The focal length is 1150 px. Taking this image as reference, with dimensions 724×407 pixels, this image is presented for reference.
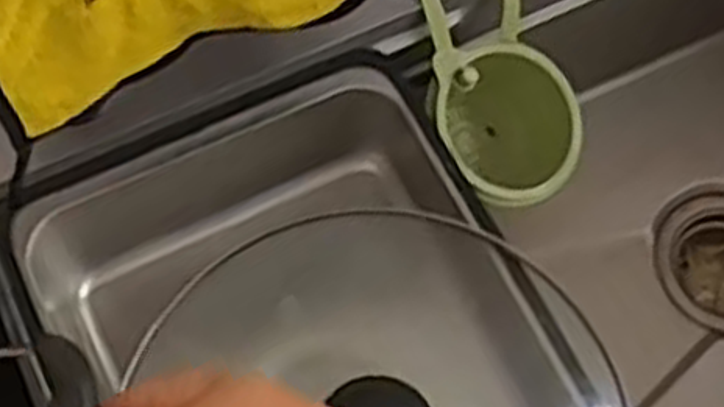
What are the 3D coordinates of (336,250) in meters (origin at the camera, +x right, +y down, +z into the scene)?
(-0.015, 0.028, 0.684)

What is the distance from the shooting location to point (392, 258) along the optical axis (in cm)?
68.5

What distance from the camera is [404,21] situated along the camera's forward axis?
70.5 cm

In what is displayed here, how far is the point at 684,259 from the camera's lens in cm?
89.8

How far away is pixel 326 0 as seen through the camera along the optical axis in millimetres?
536

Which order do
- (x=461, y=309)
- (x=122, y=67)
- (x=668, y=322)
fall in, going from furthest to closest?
(x=668, y=322), (x=461, y=309), (x=122, y=67)

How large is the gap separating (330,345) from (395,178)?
0.12 metres

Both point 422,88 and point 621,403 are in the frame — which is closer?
point 621,403

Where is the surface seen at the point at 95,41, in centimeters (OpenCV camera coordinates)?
(-11.2, -6.8, 48.8)

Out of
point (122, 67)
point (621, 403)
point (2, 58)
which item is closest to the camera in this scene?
point (2, 58)

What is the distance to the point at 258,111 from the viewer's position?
68.0cm

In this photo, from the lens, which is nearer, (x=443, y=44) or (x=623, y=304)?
(x=443, y=44)

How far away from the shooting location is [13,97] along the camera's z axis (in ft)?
1.60

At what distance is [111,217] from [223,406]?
328mm

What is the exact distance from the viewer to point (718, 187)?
0.87 meters

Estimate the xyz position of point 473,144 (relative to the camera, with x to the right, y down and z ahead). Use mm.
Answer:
(75, -40, 773)

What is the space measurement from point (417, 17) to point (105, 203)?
21.9cm

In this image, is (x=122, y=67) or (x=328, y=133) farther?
(x=328, y=133)

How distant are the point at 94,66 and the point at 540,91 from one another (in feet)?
1.10

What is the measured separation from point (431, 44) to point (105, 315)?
258mm

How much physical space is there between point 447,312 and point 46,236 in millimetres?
237

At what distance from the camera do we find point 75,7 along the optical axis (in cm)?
46.2

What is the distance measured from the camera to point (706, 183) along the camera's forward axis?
2.873 feet
